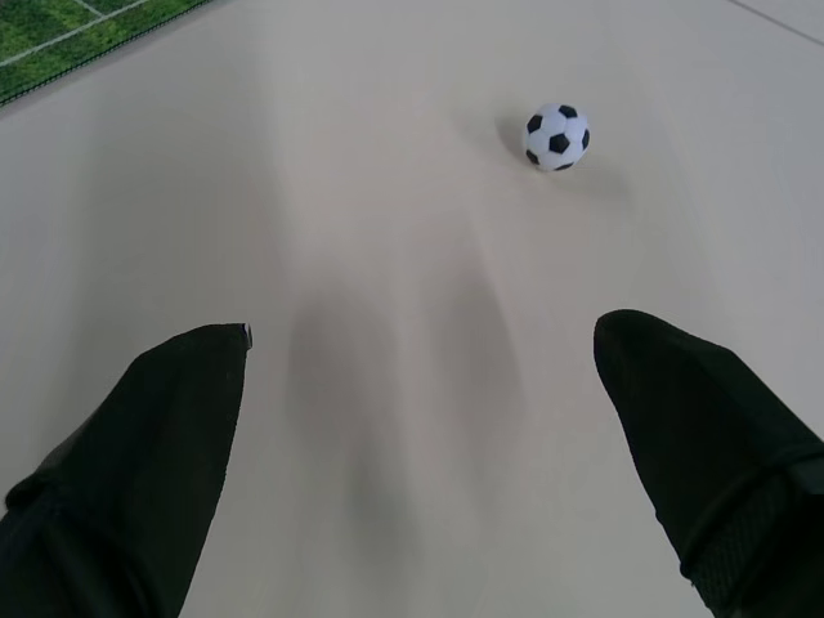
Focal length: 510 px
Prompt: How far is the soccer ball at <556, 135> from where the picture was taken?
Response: 17.8 centimetres.

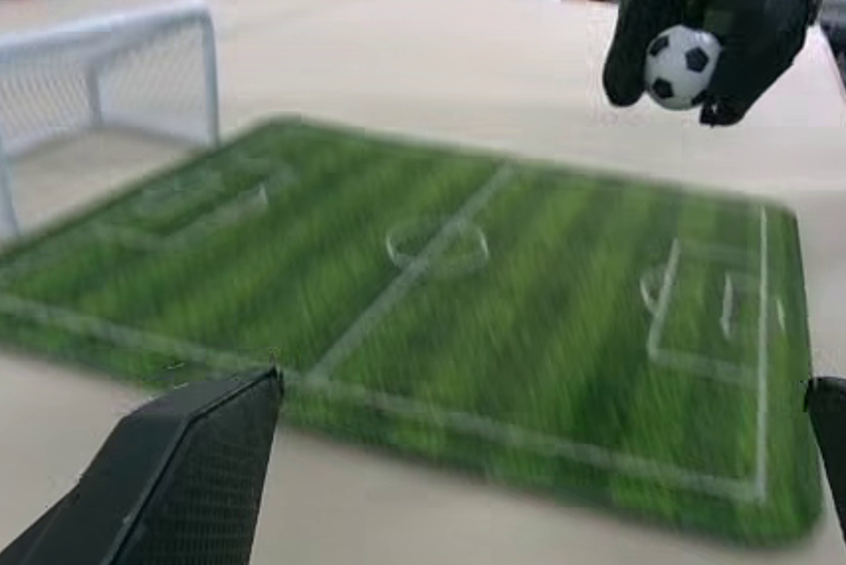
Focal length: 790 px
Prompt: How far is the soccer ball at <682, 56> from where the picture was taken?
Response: 25.0 centimetres.

